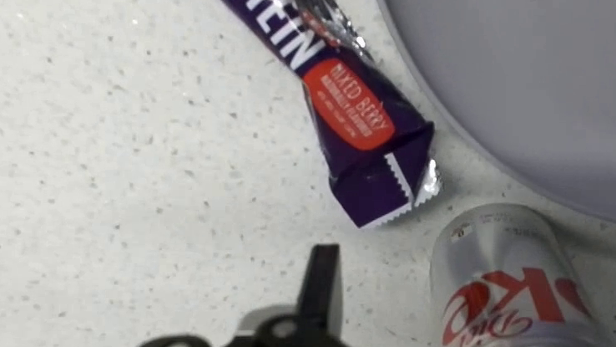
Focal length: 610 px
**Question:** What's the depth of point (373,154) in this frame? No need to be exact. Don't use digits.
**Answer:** Nine inches.

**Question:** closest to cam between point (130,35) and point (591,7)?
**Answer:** Point (591,7).

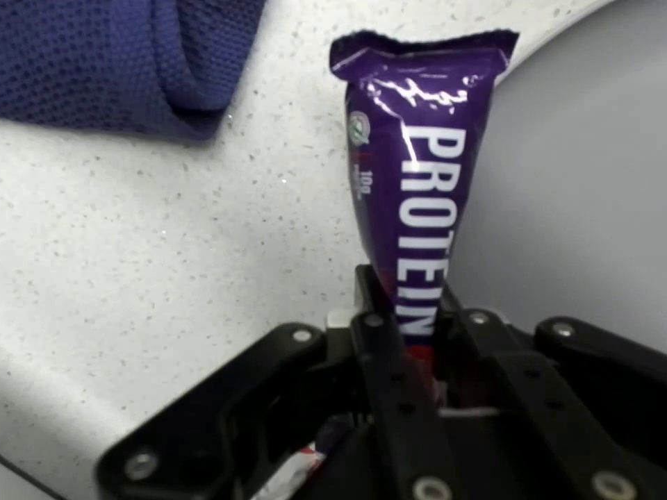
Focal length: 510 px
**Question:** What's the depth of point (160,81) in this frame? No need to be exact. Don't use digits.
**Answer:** Eight inches.

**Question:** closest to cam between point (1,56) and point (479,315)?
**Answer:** Point (479,315).

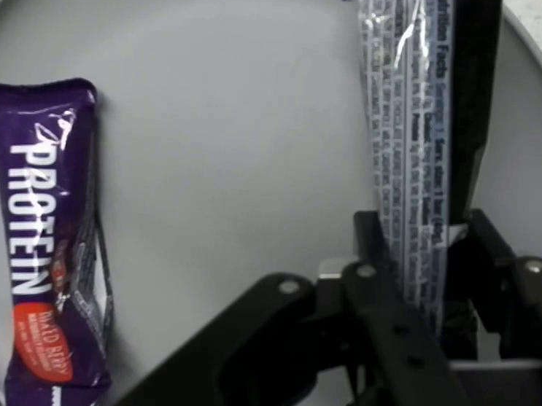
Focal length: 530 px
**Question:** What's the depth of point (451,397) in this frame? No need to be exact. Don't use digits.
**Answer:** Three inches.

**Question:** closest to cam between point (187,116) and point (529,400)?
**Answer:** Point (529,400).

